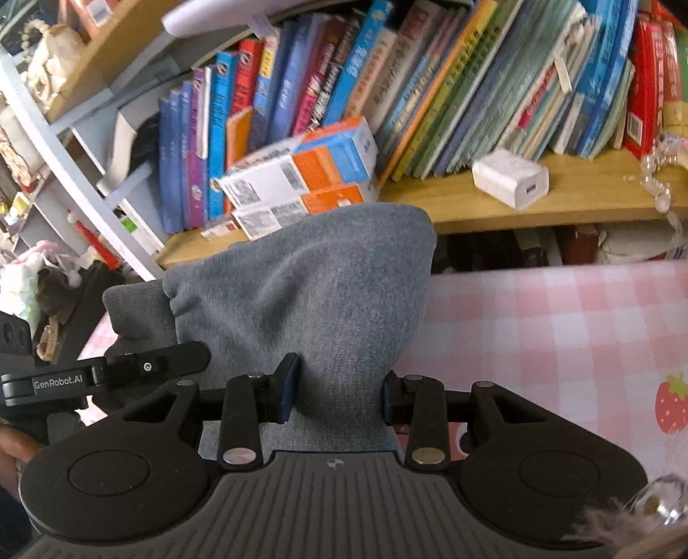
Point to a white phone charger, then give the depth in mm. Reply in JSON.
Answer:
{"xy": [512, 183], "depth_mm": 197}

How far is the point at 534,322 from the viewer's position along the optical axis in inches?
7.47

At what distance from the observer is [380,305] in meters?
0.13

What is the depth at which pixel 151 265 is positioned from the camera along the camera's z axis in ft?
1.36

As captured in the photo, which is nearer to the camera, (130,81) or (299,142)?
(299,142)

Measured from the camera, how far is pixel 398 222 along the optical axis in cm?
15.8

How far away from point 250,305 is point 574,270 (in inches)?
9.14

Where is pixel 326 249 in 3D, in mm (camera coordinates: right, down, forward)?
(-3, -17, 153)

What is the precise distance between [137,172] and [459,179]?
42.3 cm

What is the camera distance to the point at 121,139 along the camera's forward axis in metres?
0.29

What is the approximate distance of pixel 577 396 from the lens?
144mm

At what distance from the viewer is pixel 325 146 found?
23.5 cm

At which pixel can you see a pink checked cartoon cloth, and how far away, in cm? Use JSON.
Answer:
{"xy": [559, 327], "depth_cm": 17.8}

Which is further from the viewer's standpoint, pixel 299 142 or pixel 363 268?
pixel 299 142

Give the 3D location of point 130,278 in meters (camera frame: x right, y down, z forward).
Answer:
(-0.430, -0.016, 0.587)

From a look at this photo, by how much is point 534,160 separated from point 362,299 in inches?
9.06

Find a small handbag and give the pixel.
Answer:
[52, 52]

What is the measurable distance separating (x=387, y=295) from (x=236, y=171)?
221mm

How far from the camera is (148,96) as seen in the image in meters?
0.29

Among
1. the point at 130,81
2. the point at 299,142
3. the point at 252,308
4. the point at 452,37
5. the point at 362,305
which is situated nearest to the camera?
the point at 362,305
